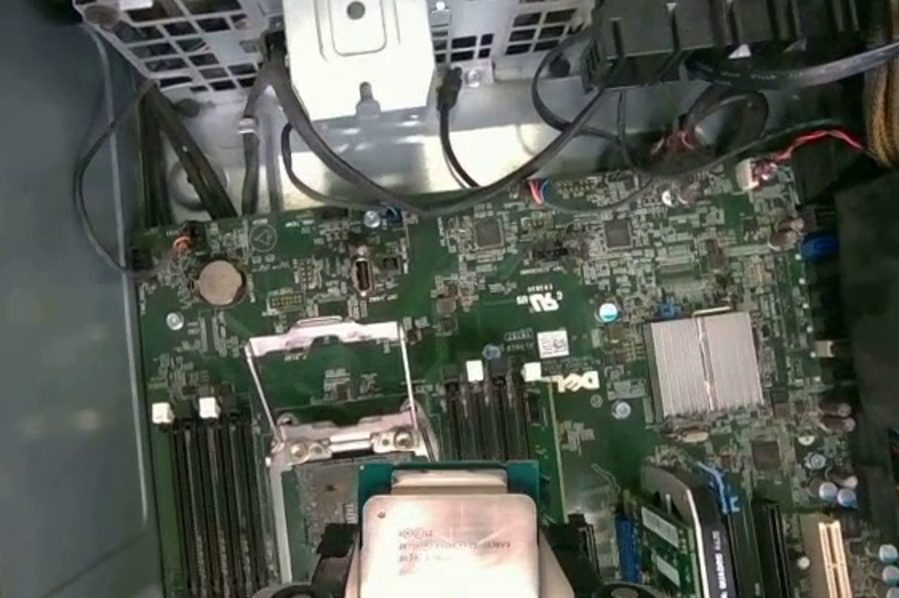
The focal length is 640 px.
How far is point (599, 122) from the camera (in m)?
0.291
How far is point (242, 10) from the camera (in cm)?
23.5
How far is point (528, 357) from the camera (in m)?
0.284
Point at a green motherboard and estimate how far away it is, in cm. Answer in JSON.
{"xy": [523, 304], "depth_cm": 28.6}
